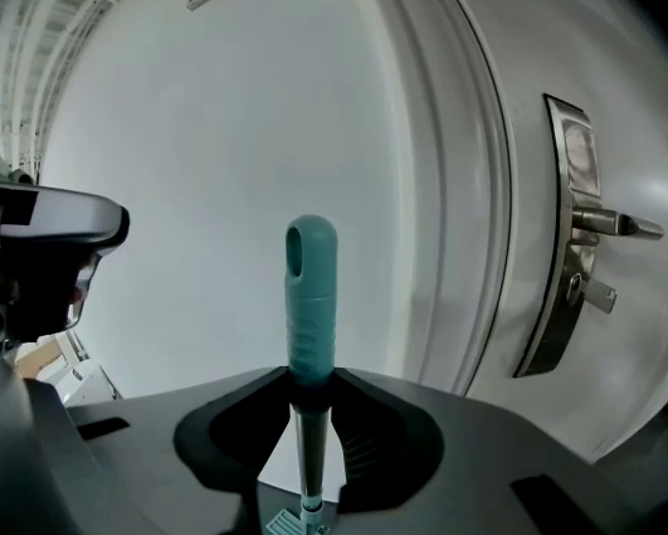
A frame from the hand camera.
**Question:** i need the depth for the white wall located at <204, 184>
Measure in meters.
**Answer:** about 0.189 m

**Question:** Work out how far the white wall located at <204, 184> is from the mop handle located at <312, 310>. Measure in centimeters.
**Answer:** about 21.7 cm

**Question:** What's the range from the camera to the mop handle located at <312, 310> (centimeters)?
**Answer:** about 8.4 cm

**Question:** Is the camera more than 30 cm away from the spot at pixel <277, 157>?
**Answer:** nope

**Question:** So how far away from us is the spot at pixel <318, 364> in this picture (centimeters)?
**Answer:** about 8.9 cm

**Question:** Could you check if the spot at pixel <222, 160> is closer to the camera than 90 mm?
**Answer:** nope

